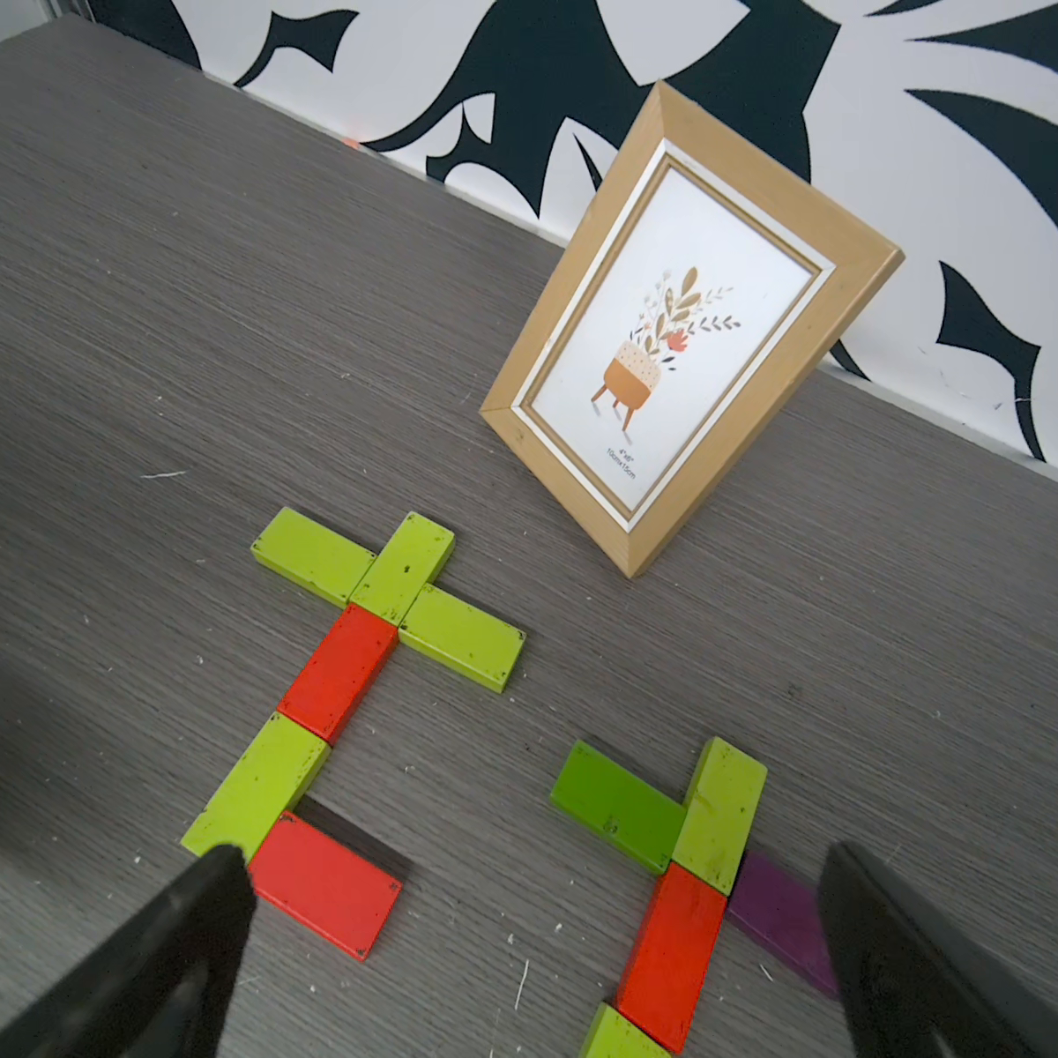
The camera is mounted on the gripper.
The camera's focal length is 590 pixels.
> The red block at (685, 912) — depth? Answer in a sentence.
The red block at (685, 912) appears at a camera distance of 25.3 cm.
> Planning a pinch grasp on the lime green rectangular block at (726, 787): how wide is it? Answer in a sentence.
Width-wise, the lime green rectangular block at (726, 787) comes in at 3.2 cm.
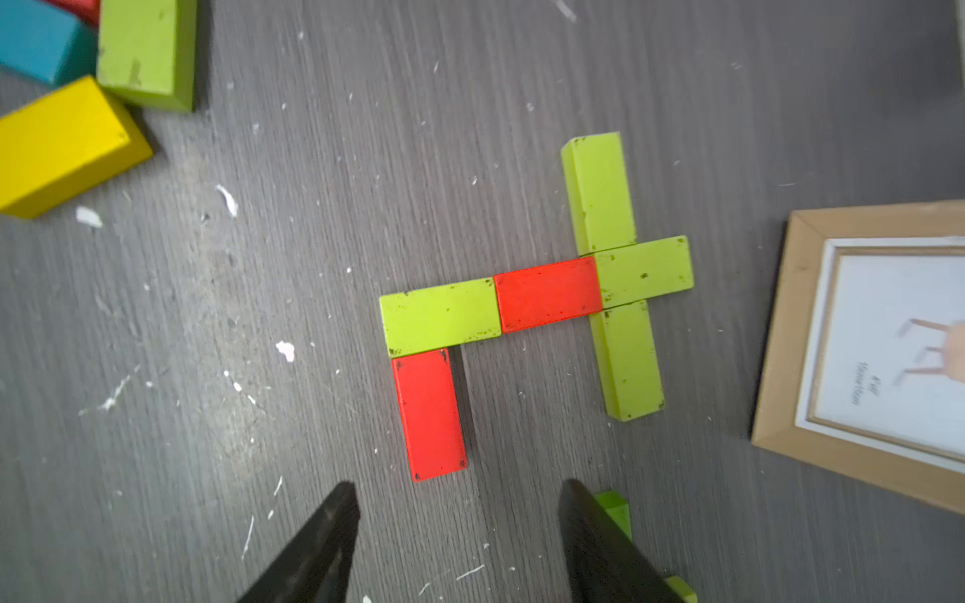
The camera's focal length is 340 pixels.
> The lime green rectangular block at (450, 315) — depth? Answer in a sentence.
The lime green rectangular block at (450, 315) appears at a camera distance of 17.1 cm.
